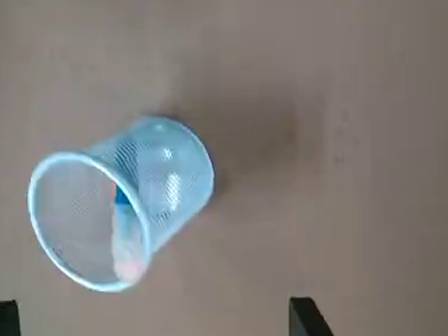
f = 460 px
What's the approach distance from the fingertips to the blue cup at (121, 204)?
It's 109 millimeters.
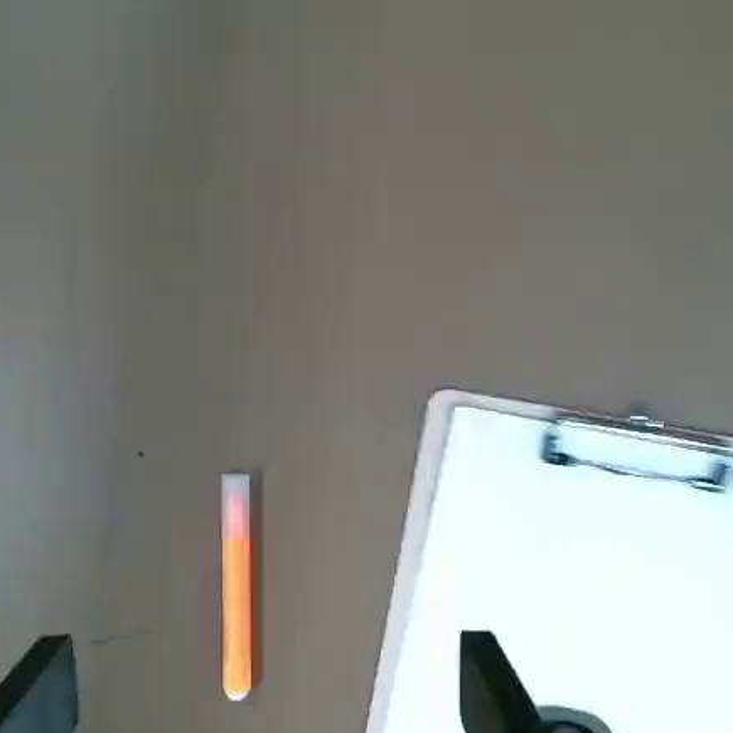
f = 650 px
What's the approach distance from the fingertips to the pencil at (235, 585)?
It's 213 millimeters.
